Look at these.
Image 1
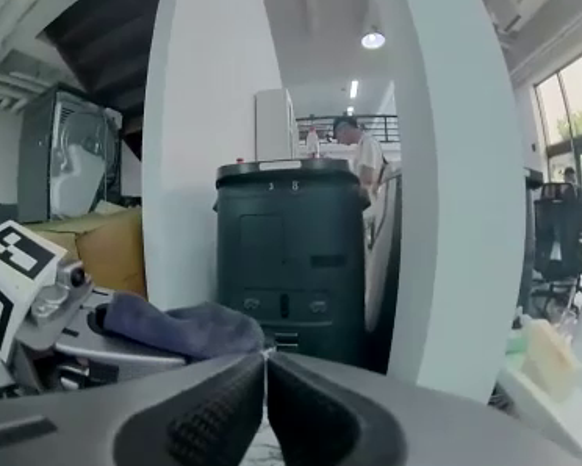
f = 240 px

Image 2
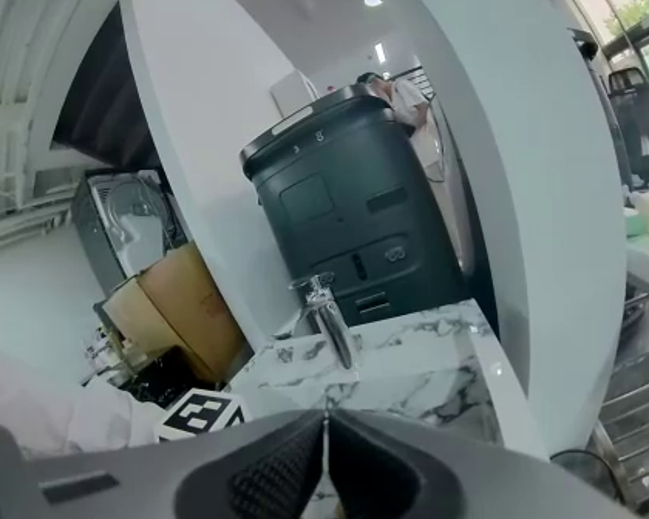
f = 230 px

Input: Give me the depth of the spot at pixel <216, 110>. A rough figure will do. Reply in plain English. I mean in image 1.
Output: The depth is 107 centimetres.
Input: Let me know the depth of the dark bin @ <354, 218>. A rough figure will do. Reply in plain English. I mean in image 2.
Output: Maybe 67 centimetres.
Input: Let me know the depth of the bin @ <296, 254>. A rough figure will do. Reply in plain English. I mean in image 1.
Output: It's roughly 75 centimetres from the lens.
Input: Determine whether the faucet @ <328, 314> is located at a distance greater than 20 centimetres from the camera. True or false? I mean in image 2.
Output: true
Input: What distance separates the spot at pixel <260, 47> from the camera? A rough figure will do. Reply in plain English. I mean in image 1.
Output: That's 186 centimetres.
